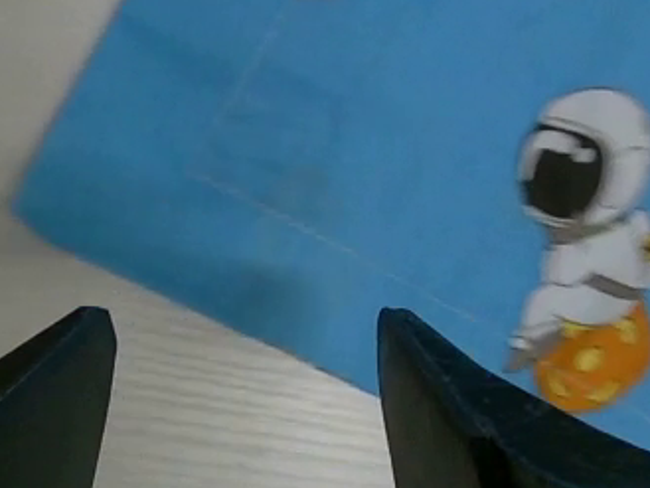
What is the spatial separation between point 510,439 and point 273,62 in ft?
0.330

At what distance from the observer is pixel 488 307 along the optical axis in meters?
0.192

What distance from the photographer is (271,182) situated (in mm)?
168

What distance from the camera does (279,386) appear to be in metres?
0.185

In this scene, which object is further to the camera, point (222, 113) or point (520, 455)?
point (222, 113)

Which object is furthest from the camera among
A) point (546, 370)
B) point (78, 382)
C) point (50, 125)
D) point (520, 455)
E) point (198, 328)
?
point (546, 370)

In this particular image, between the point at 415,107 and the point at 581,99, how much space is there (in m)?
0.040

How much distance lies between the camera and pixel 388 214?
177 millimetres

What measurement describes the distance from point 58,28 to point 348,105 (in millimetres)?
62

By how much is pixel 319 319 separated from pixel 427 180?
1.60 inches

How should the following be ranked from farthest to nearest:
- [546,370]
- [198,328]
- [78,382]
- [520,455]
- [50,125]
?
[546,370] > [198,328] > [50,125] > [78,382] > [520,455]

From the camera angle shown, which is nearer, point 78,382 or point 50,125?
point 78,382

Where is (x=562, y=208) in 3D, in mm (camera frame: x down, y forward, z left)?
(-9, 188, -56)

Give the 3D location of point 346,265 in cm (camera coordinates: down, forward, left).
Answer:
(0.5, 17.9, -0.5)

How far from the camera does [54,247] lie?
0.527ft

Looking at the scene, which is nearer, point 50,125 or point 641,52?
point 50,125

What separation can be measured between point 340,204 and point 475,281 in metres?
0.040

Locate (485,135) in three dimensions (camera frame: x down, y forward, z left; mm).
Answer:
(-25, 177, -36)

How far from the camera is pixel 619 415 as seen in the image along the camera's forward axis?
213 mm

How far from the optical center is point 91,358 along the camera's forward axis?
13.3 cm

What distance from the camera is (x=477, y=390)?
0.100m

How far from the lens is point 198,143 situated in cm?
16.1

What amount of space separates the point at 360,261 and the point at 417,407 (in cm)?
7.2
